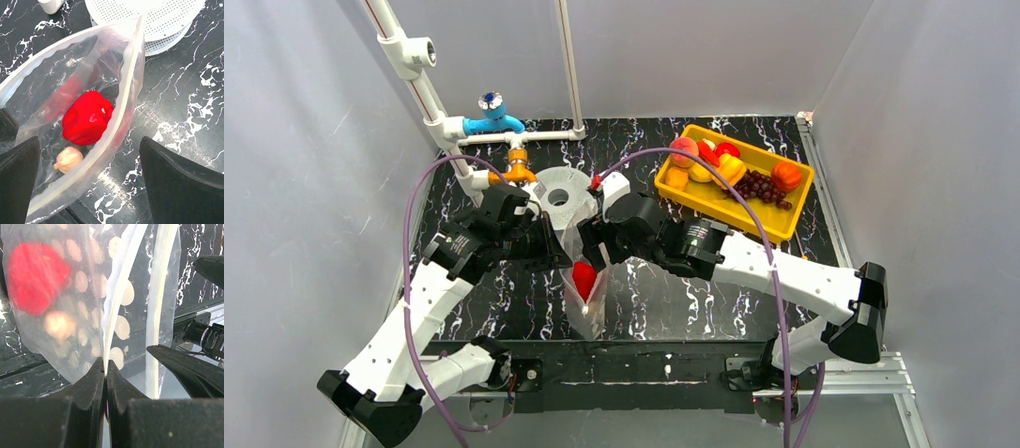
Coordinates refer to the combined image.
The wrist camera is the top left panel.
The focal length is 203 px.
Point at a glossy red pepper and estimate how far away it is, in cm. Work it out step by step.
Location: (86, 117)
Edge pixels: (72, 142), (102, 95)
Apparent size = √((102 - 72)² + (142 - 95)²) = 56 px
True size ≈ 9.2 cm
Distance = focal length · true size / apparent size = 203 · 9.2 / 56 = 33.4 cm
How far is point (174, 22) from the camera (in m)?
0.312
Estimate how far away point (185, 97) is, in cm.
36.3
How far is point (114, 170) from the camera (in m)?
0.370
